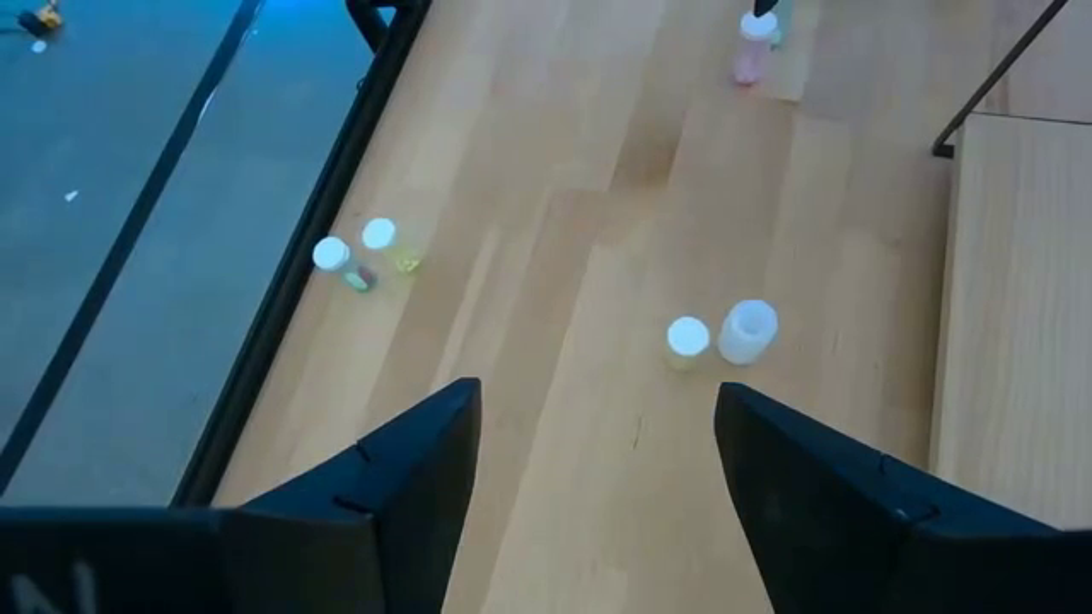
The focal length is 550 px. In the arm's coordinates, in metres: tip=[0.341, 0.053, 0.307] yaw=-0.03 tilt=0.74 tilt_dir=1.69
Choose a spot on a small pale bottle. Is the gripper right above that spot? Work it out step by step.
Small pale bottle: pixel (381, 231)
Where the gripper would land: (626, 498)
Offset right in the image ≈ -0.180 m
Offset up in the image ≈ 0.196 m
Image right, in the arm's axes = (cos(yaw), sin(yaw)) = (cos(-0.03), sin(-0.03)) = (1.000, -0.030)
Image up, in the arm's axes = (-sin(yaw), cos(yaw)) = (0.030, 1.000)
Move = offset right × image right + offset up × image up = -0.180 × (1.000, -0.030) + 0.196 × (0.030, 1.000) = (-0.174, 0.201) m
New position = tip + move = (0.341, 0.053) + (-0.174, 0.201) = (0.167, 0.254) m
Length of the move = √((-0.174)² + 0.201²) = 0.266 m
Lined up (within 0.02 m)? 0.266 ≥ 0.02, so no
